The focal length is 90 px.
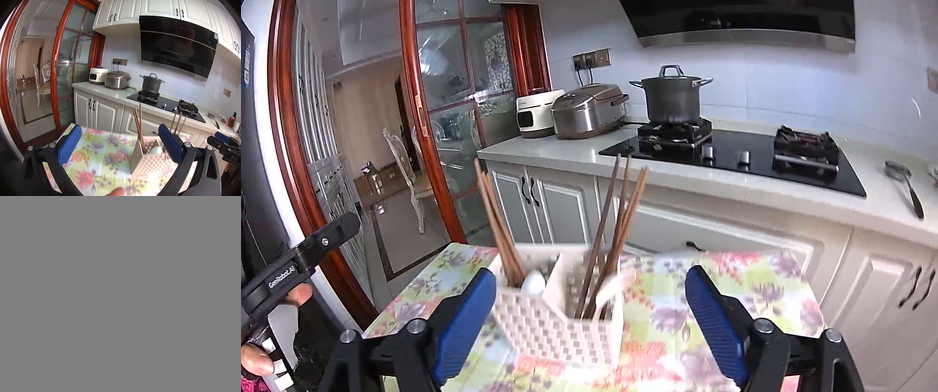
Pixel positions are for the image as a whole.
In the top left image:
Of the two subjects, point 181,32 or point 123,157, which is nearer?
point 123,157

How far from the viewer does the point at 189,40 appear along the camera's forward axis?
2.009ft

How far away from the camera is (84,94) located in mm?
1053

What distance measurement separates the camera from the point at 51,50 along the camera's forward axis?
10.094 feet

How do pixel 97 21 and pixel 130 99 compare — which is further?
pixel 97 21

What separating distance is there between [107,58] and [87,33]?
0.583m

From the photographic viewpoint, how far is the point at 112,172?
27.0 centimetres

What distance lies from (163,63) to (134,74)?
0.465 meters

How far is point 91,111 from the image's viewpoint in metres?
1.055

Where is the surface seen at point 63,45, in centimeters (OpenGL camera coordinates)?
(-75.8, 71.7, -92.3)

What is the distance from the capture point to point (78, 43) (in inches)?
44.23

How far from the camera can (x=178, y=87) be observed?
1045mm

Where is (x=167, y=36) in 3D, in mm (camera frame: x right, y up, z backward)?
(507, 669, -723)

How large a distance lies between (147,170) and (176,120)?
49.6cm

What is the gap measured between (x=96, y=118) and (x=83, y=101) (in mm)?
270

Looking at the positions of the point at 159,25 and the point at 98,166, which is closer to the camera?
the point at 98,166

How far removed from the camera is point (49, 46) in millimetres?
2886
